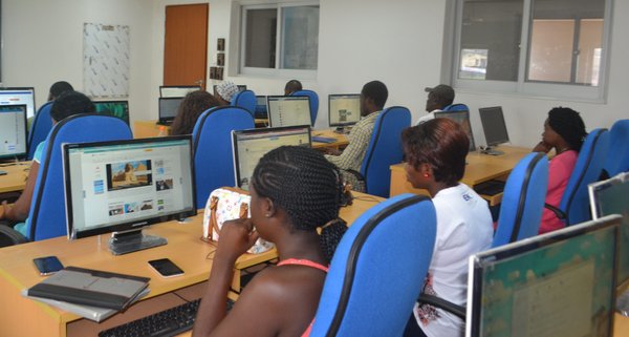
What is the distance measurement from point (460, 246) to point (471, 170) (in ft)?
7.82

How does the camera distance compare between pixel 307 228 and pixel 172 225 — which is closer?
pixel 307 228

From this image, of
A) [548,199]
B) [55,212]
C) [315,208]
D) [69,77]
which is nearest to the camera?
[315,208]

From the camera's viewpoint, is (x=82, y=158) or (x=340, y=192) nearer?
(x=340, y=192)

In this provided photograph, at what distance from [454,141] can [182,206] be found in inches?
41.6

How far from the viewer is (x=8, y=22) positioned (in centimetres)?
791

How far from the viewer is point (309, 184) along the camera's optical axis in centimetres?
137

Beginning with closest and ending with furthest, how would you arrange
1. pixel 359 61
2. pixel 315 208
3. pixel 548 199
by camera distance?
pixel 315 208, pixel 548 199, pixel 359 61

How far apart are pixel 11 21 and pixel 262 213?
7.95 metres

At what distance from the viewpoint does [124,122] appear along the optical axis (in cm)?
257

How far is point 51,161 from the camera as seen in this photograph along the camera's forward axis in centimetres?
223

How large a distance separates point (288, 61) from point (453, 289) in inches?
267

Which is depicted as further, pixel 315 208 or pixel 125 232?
pixel 125 232

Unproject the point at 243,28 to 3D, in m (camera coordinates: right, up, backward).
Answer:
(-1.07, 2.11, -8.75)

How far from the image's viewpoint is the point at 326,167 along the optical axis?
1412 mm

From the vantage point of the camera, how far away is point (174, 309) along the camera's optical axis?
6.22 feet

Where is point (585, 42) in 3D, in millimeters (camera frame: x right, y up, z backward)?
(2612, 1213, -5578)

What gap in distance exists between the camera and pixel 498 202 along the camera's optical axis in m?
4.01

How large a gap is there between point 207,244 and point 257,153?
25.6 inches

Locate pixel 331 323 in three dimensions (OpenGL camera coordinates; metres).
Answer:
(0.03, -0.29, -1.08)

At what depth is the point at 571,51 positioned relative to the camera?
5668 mm

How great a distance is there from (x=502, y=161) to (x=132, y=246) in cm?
344

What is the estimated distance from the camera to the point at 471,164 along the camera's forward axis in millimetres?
4473
